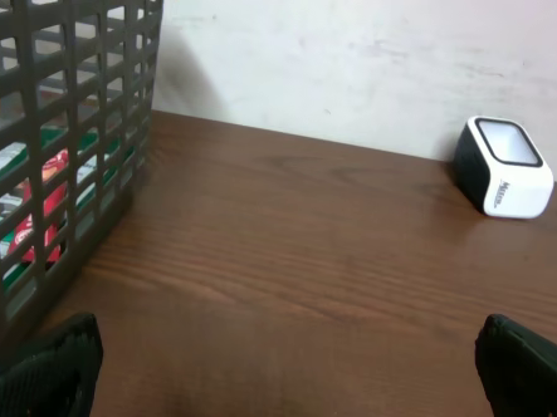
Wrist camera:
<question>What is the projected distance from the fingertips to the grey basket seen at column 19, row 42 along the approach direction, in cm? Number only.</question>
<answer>11.5</answer>
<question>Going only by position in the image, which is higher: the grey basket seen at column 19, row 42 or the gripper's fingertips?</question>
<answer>the grey basket seen at column 19, row 42</answer>
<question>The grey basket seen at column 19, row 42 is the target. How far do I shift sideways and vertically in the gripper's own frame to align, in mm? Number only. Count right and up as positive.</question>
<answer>(-115, 53)</answer>
